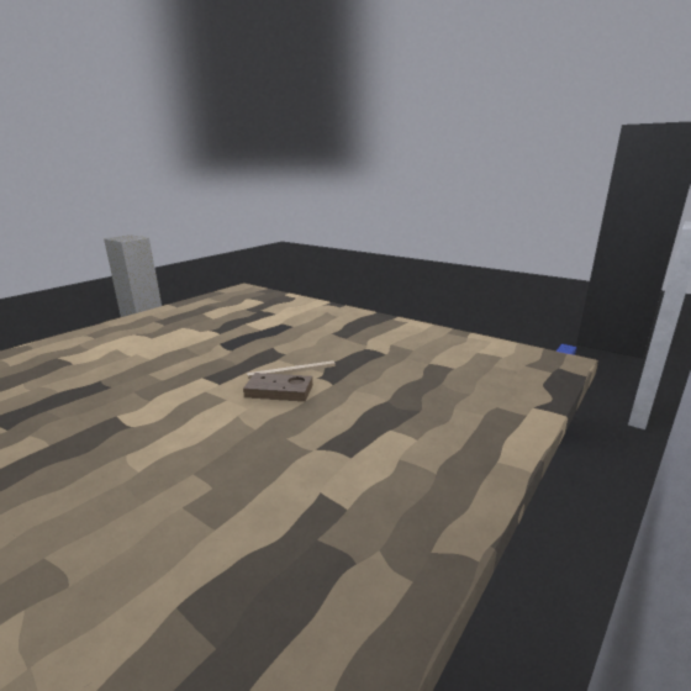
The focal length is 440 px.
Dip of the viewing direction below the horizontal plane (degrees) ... 23
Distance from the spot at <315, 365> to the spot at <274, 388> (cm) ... 11.3
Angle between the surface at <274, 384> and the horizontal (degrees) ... 1
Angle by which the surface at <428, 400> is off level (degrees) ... 0
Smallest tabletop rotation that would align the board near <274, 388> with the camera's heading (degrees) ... 81
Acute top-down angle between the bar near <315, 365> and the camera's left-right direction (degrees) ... 17
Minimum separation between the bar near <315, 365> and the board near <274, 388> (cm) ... 1.4
